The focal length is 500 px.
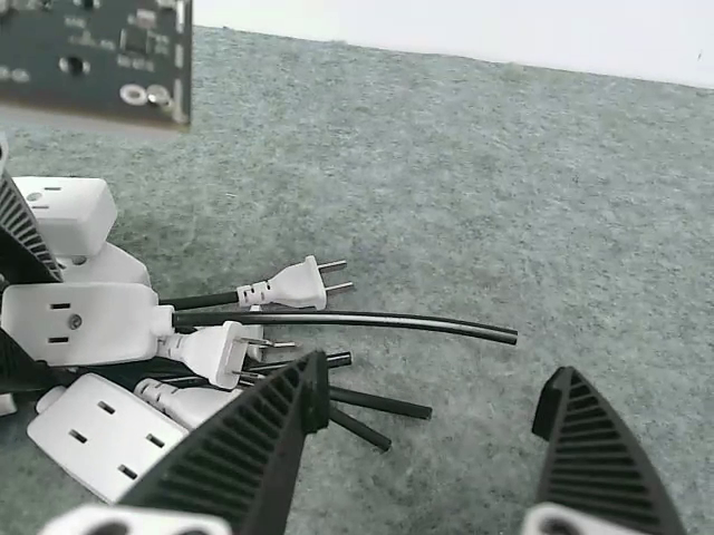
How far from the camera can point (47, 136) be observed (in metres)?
0.274

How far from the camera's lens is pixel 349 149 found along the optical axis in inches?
11.40

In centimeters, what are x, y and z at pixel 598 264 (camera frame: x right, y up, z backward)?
(11.6, 0.2, -25.4)

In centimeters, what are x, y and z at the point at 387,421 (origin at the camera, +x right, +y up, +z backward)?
(0.8, -6.0, -19.6)

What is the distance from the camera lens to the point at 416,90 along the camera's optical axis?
1.080 feet

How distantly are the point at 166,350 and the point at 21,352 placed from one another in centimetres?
4.6

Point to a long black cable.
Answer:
(368,321)

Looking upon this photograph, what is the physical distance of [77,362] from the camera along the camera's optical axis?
0.596 ft

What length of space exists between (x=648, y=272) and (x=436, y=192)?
0.114m

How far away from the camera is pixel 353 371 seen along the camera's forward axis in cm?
20.7

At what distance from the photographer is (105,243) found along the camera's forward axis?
225 millimetres

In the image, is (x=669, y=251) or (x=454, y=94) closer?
(x=669, y=251)

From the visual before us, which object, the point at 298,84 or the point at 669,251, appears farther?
the point at 298,84

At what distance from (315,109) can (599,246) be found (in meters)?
0.181

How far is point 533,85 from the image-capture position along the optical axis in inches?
13.58

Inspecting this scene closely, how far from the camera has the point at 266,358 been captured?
208 mm

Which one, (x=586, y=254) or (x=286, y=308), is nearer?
(x=286, y=308)

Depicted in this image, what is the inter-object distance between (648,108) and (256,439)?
354 mm
